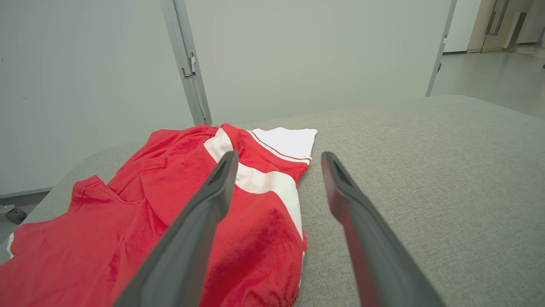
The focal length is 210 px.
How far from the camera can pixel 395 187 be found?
0.266m

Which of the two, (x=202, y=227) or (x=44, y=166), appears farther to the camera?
(x=44, y=166)

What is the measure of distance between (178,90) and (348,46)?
570mm

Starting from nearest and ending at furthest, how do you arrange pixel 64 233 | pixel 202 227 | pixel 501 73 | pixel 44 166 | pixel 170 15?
1. pixel 202 227
2. pixel 64 233
3. pixel 170 15
4. pixel 44 166
5. pixel 501 73

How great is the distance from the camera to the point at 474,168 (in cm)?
29.2

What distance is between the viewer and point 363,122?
419mm

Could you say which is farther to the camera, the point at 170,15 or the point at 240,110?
the point at 240,110

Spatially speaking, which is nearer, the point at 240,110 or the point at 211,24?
the point at 211,24

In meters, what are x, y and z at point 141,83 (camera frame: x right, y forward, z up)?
(-0.389, 0.611, 0.192)

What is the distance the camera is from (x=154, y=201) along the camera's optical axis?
219 mm

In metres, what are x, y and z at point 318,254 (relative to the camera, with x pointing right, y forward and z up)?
(0.044, 0.198, -0.102)

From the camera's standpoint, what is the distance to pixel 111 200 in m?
0.237

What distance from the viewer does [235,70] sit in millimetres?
663

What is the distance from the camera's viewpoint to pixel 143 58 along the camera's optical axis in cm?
58.1

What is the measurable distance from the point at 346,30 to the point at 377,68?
19.6 cm

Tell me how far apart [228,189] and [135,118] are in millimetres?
716

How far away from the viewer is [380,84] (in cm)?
79.3

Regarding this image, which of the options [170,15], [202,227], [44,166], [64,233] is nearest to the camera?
[202,227]

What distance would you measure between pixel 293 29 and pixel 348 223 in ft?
2.226

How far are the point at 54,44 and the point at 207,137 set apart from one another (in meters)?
0.565

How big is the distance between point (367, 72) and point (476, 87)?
6.863ft

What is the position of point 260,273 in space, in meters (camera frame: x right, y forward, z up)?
(-0.009, 0.157, -0.096)

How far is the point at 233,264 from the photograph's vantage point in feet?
0.475
